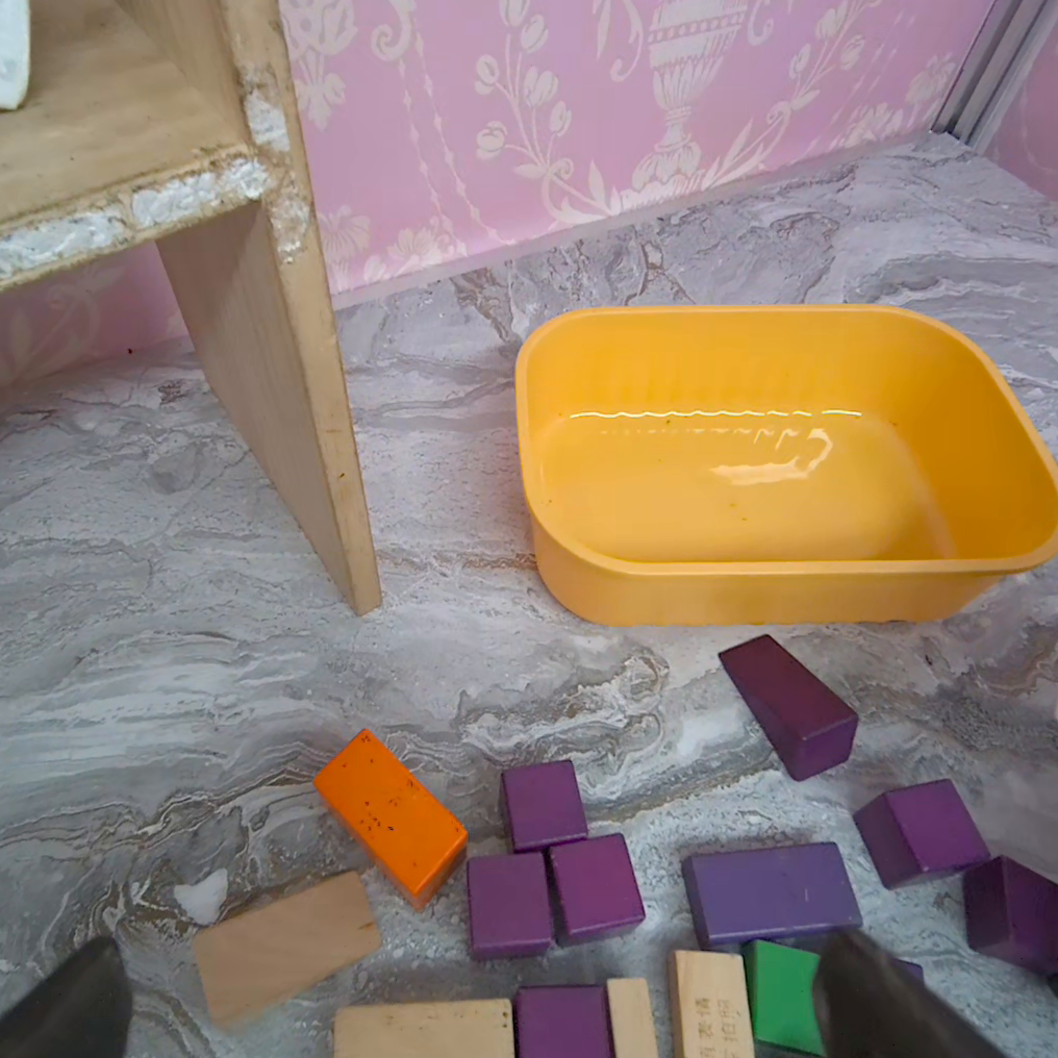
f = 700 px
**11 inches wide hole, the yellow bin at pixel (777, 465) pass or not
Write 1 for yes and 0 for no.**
1

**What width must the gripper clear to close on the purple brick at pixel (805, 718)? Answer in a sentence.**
The estimated width of the purple brick at pixel (805, 718) is 1.3 inches.

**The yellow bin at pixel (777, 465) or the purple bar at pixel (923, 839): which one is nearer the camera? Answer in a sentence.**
In this photo, of the yellow bin at pixel (777, 465) and the purple bar at pixel (923, 839), the one closer to the camera is the purple bar.

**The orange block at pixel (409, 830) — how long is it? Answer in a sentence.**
From one end to the other, the orange block at pixel (409, 830) is roughly 2.4 inches.

